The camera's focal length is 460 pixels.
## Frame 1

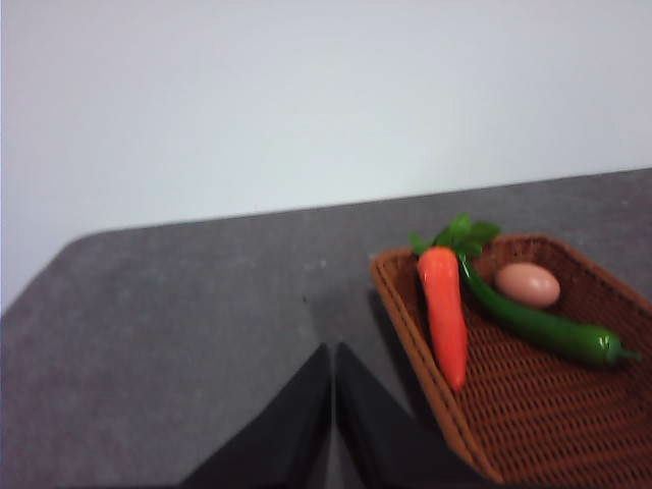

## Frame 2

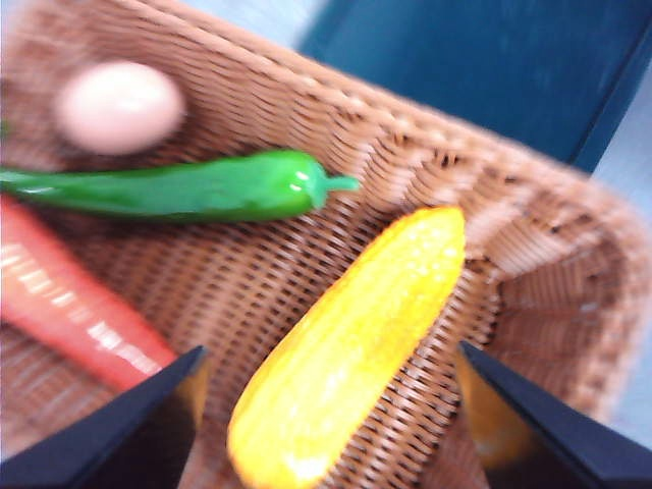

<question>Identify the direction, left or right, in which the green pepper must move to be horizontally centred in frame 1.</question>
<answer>Left.</answer>
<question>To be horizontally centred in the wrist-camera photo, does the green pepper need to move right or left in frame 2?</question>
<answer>Right.</answer>
